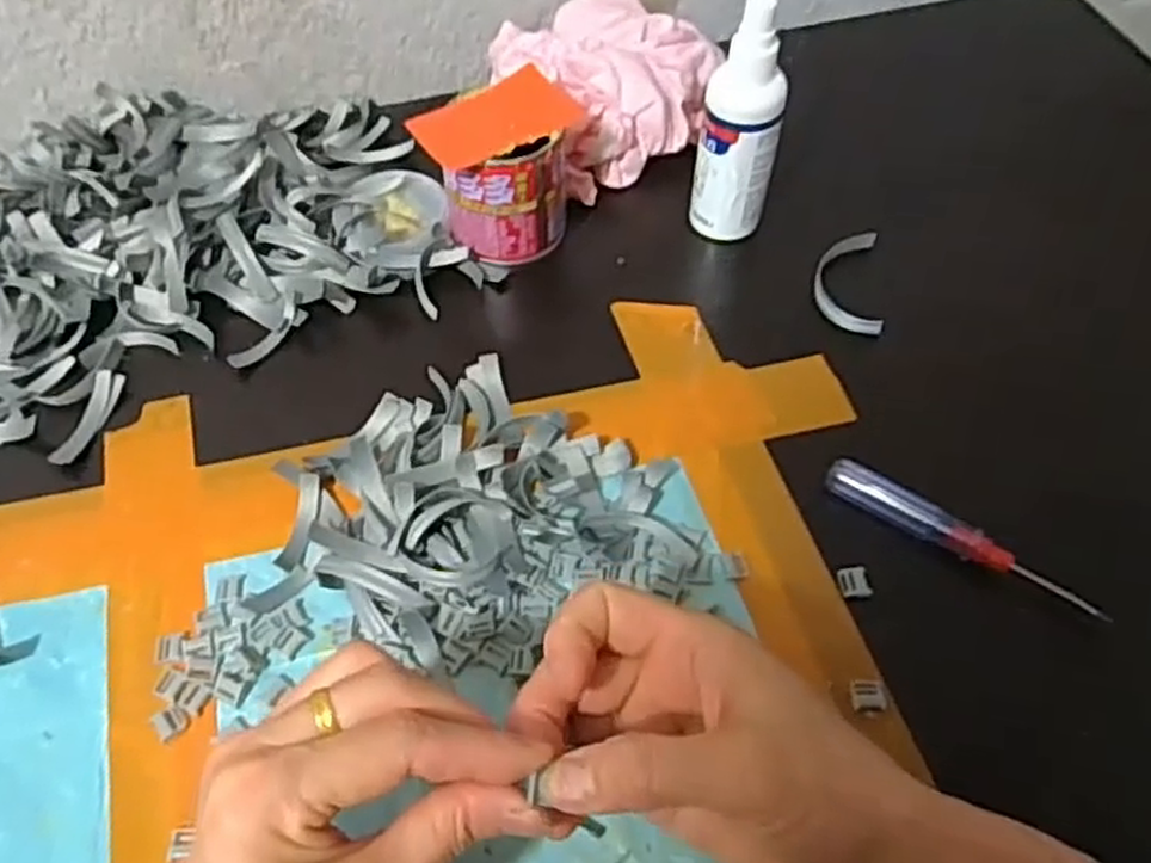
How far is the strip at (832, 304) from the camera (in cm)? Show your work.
Opposite edges: (856, 233), (864, 340)
True size parallel to the image plane ≈ 5.7 cm
Size in pixels = √((864 - 856)² + (340 - 233)²) = 107 px
Focal length ≈ 920 px
Depth = focal length · true size / size in pixels = 920 · 5.7 / 107 = 49.0 cm
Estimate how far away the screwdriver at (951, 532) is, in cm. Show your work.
Opposite edges: (827, 471), (1109, 619)
True size parallel to the image plane ≈ 13.9 cm
Size in pixels = √((1109 - 827)² + (619 - 471)²) = 318 px
Depth = focal length · true size / size in pixels = 920 · 13.9 / 318 = 40.2 cm
